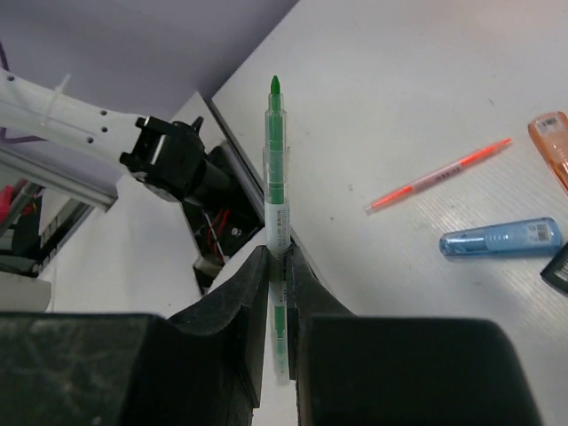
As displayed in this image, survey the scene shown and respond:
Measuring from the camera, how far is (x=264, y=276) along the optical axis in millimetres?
107

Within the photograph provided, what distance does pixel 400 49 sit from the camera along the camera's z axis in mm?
427

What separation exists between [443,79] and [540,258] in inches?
8.36

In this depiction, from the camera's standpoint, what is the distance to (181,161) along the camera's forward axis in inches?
16.12

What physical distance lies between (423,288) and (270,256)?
214 millimetres

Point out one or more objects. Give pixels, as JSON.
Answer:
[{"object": "green-tipped clear pen", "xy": [278, 168]}]

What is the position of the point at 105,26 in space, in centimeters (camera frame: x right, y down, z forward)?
(-30.5, -30.2, 56.4)

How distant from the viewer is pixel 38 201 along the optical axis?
1098mm

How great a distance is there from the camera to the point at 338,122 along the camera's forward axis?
1.446 ft

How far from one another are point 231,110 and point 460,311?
48.1 centimetres

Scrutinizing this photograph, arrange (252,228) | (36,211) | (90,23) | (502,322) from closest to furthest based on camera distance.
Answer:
(502,322) → (252,228) → (90,23) → (36,211)

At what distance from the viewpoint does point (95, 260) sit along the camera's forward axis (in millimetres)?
679

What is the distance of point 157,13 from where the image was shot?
58.5 cm

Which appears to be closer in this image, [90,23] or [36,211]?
[90,23]

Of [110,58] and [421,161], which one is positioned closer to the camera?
[421,161]

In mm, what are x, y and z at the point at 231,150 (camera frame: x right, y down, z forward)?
(-95, -94, 545)

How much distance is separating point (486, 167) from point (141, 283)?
0.51 metres

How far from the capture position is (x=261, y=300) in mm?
89
